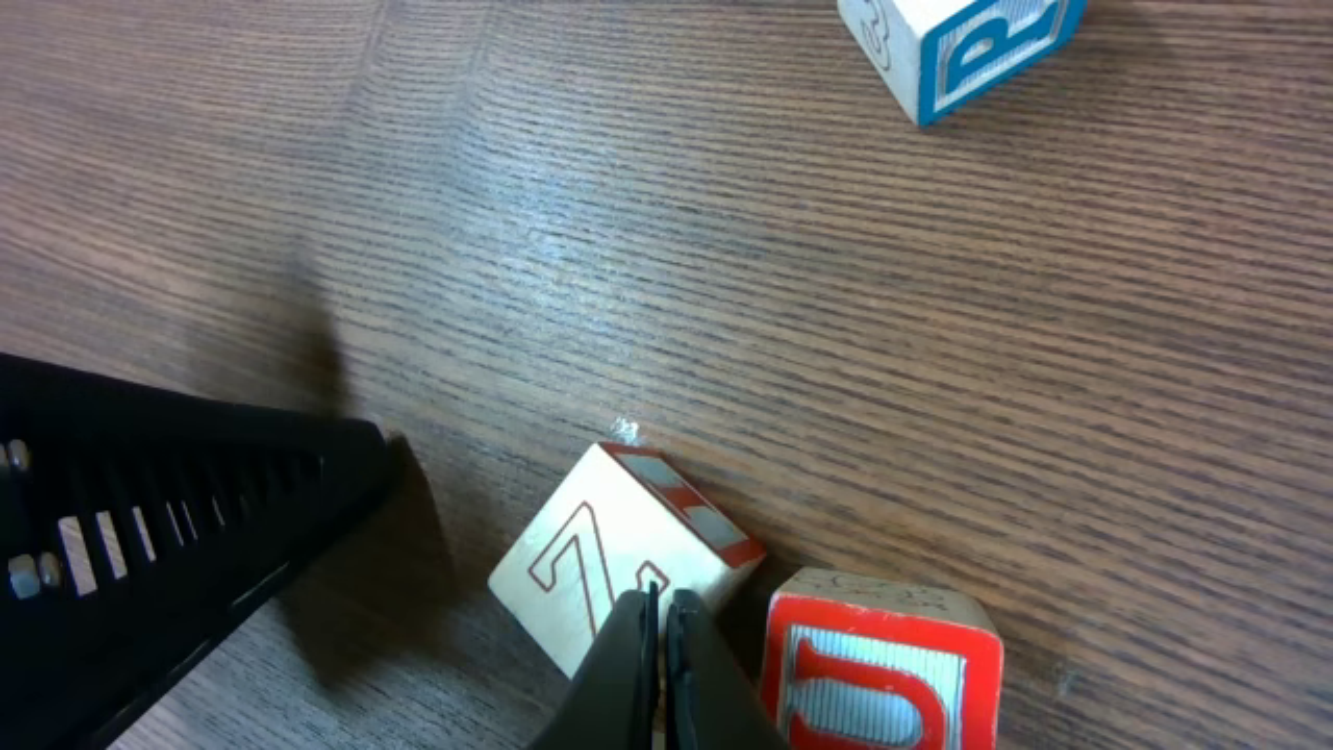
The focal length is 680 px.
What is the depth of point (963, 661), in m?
0.084
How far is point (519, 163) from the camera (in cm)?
15.5
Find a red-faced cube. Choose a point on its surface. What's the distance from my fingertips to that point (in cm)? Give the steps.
Where the fingertips would meet: at (658, 621), depth: about 9.5 cm
Red-faced cube: at (882, 648), depth: about 8.7 cm
Forward = object depth - fingertip depth = 8.7 - 9.5 = -0.8 cm
Right of the fingertips: about 2.9 cm
Down from the fingertips: about 0.1 cm
Total distance = sqrt(forward^2 + right^2 + down^2) = sqrt((-0.8)^2 + 2.9^2 + 0.1^2) = 3.0 cm
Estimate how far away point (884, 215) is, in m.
0.125
